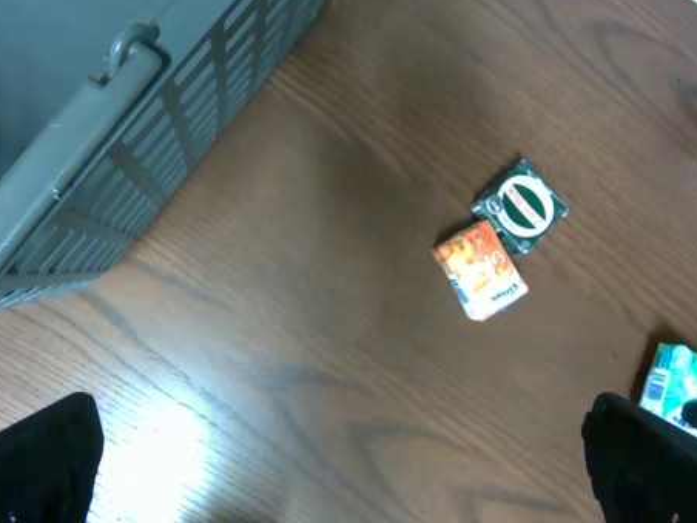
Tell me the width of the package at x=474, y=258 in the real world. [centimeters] roughly 5.4 centimeters
